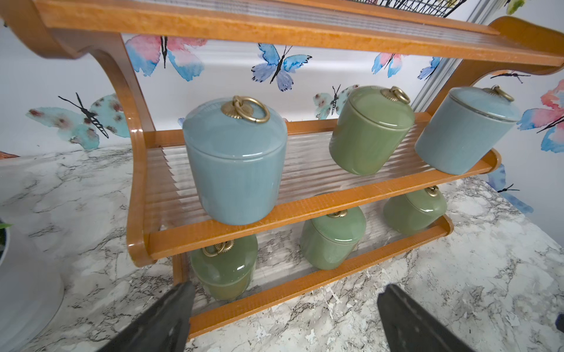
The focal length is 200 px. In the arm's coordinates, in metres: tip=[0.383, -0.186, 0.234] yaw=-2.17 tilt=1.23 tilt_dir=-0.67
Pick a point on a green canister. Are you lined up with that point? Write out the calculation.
Green canister: at (377, 118)
Where the gripper would land if it went straight down: (255, 344)
Offset right in the picture: about 0.093 m
Offset up in the picture: about 0.149 m
Picture right, in the arm's axes = (cos(yaw), sin(yaw)) = (cos(-2.17), sin(-2.17)) = (-0.564, -0.826)
Picture up, in the arm's axes = (-sin(yaw), cos(yaw)) = (0.826, -0.564)
Move = offset right * picture right + offset up * picture up = 0.093 * (-0.564, -0.826) + 0.149 * (0.826, -0.564) = (0.071, -0.161) m
Goal = tip + move = (0.383, -0.186) + (0.071, -0.161) = (0.454, -0.347) m
Distance to move = sqrt(0.071^2 + (-0.161)^2) = 0.176 m
Lined up (within 0.02 m)? 0.176 >= 0.02, so no
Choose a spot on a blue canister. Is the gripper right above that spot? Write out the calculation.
Blue canister: at (236, 132)
Where the gripper would land if it went straight down: (255, 344)
Offset right in the picture: about -0.035 m
Offset up in the picture: about 0.079 m
Picture right, in the arm's axes = (cos(yaw), sin(yaw)) = (cos(-2.17), sin(-2.17)) = (-0.564, -0.826)
Picture up, in the arm's axes = (-sin(yaw), cos(yaw)) = (0.826, -0.564)
Move = offset right * picture right + offset up * picture up = -0.035 * (-0.564, -0.826) + 0.079 * (0.826, -0.564) = (0.085, -0.016) m
Goal = tip + move = (0.383, -0.186) + (0.085, -0.016) = (0.468, -0.202) m
Distance to move = sqrt(0.085^2 + (-0.016)^2) = 0.086 m
Lined up (within 0.02 m)? 0.086 >= 0.02, so no
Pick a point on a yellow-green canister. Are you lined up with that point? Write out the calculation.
Yellow-green canister: at (412, 210)
Where the gripper would land if it went straight down: (255, 344)
Offset right in the picture: about 0.240 m
Offset up in the picture: about 0.159 m
Picture right, in the arm's axes = (cos(yaw), sin(yaw)) = (cos(-2.17), sin(-2.17)) = (-0.564, -0.826)
Picture up, in the arm's axes = (-sin(yaw), cos(yaw)) = (0.826, -0.564)
Move = offset right * picture right + offset up * picture up = 0.240 * (-0.564, -0.826) + 0.159 * (0.826, -0.564) = (-0.004, -0.288) m
Goal = tip + move = (0.383, -0.186) + (-0.004, -0.288) = (0.379, -0.474) m
Distance to move = sqrt((-0.004)^2 + (-0.288)^2) = 0.288 m
Lined up (within 0.02 m)? 0.288 >= 0.02, so no
